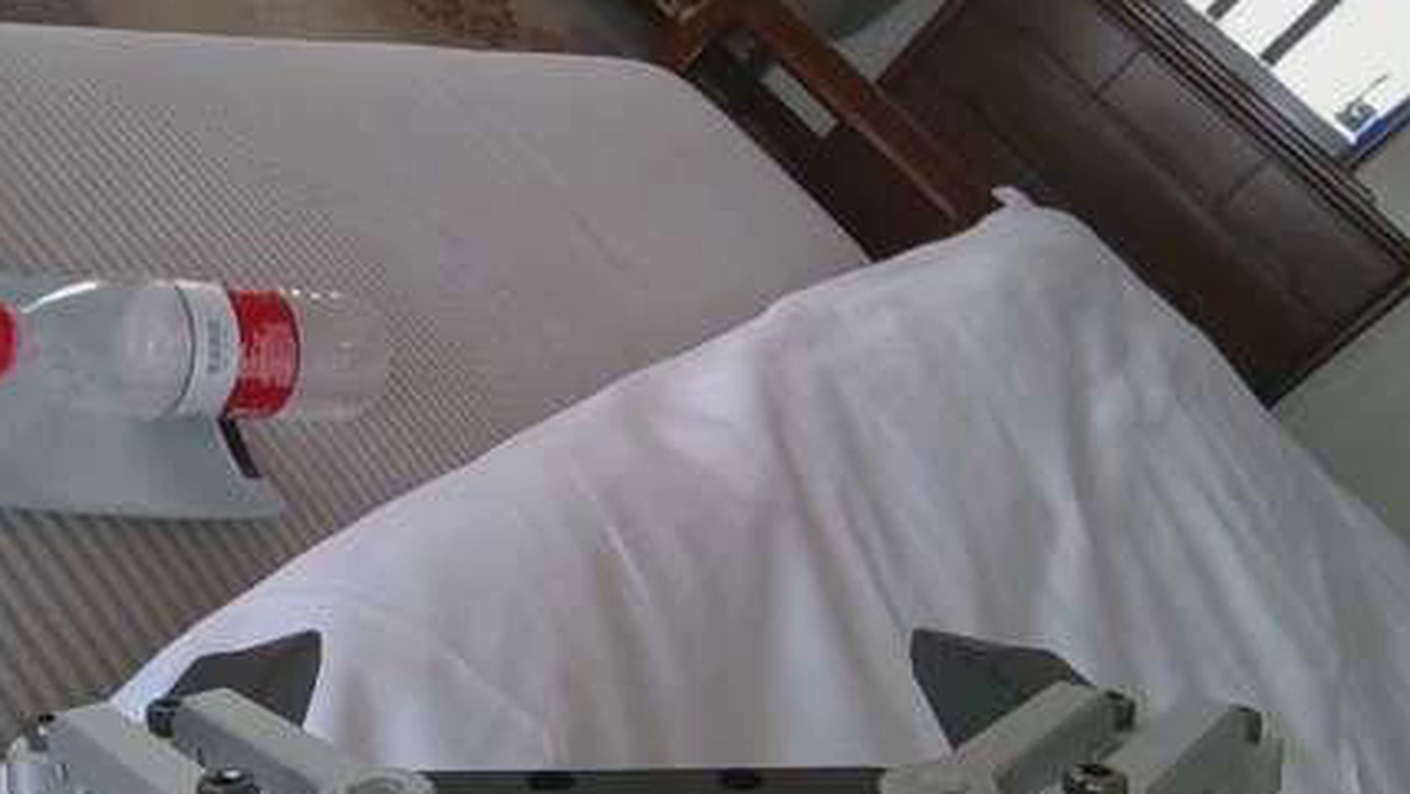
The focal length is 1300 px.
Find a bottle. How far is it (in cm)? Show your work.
Position in the image: (136, 350)
Edge pixels: (164, 281), (164, 416)
Size in pixels = 416 - 281 = 135 px
Physical size: about 5.9 cm
Distance from the camera = focal length * physical size / size in pixels = 1300 * 5.9 / 135 = 56.8 cm
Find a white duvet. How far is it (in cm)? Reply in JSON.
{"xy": [973, 439], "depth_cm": 75.1}
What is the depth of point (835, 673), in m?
0.437
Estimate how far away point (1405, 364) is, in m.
3.125
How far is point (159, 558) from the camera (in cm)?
53.8
